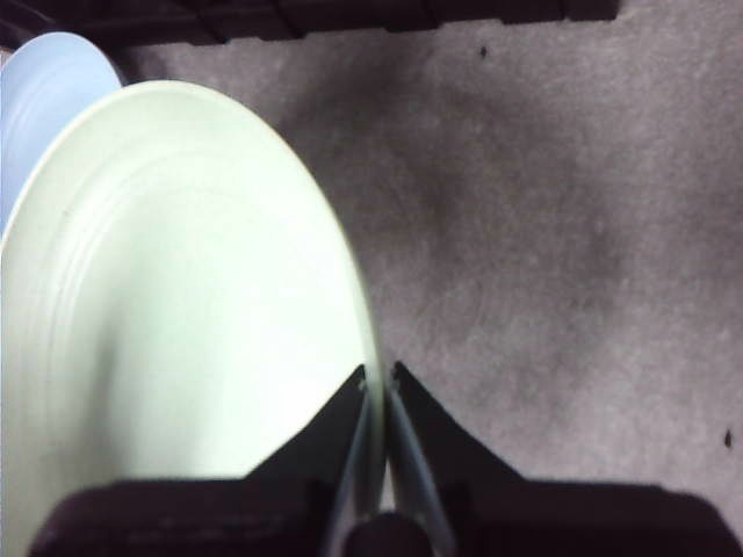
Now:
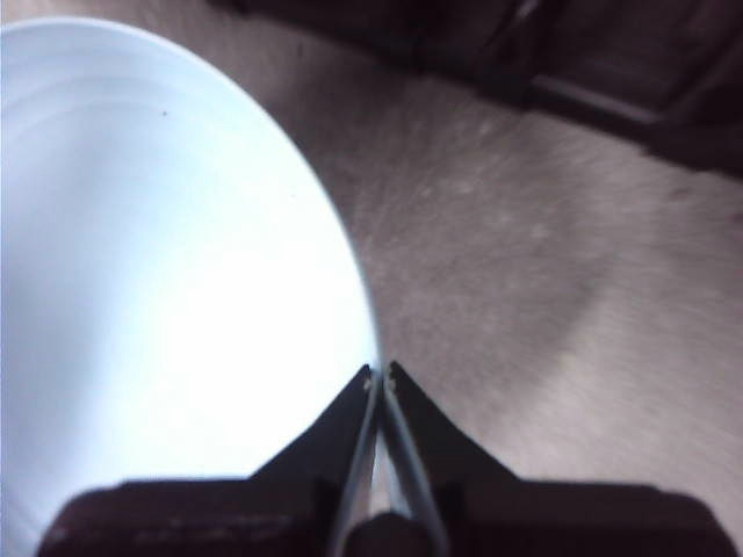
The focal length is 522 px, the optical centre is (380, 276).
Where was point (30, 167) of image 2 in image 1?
out of view
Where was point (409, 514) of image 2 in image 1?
on the gripper
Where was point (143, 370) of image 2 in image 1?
out of view
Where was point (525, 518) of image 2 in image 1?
on the gripper
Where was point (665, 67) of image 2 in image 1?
out of view
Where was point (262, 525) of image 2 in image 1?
on the gripper
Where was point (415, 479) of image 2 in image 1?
on the gripper
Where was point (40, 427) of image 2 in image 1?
out of view
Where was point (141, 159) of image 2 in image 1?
out of view
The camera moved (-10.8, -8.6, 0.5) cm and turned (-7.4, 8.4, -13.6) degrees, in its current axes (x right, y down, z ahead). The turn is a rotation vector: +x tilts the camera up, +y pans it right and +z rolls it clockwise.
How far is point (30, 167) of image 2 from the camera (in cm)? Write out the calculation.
Same point in image 1: out of view, so can't triangulate
Depth by eye ≈ 18.1 cm
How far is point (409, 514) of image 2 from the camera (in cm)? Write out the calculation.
Same point in image 1: it moves with the camera, so can't triangulate
Depth by eye ≈ 9.1 cm
